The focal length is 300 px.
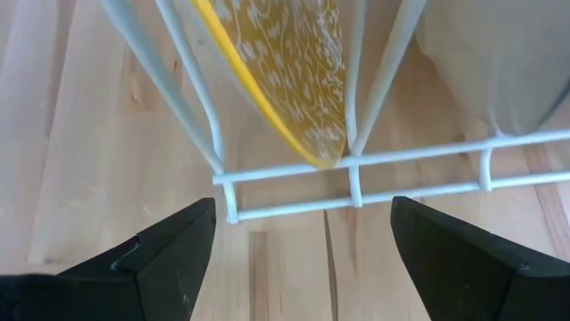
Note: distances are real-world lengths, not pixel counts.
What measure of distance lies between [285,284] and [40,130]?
0.185m

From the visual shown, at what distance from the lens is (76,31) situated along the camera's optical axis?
8.42 inches

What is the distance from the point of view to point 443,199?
0.540 ft

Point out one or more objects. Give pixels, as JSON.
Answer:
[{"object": "yellowish patterned plate", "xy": [286, 70]}]

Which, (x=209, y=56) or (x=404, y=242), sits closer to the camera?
(x=404, y=242)

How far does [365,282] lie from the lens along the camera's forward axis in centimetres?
15.6

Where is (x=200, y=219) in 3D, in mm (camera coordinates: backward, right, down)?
(-90, -25, 18)

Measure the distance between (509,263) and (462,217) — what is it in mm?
114

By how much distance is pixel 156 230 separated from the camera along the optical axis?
0.253 ft

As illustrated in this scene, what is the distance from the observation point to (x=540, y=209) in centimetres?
16.0

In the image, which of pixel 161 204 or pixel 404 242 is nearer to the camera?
pixel 404 242

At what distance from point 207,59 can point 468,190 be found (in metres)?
0.178

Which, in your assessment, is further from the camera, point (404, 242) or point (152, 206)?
point (152, 206)

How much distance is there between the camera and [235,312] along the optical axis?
0.156m

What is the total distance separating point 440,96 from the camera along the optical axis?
18.2cm

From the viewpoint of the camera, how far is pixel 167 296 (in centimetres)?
7.1

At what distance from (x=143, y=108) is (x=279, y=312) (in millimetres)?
148

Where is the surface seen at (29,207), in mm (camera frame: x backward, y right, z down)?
(-180, -155, 28)
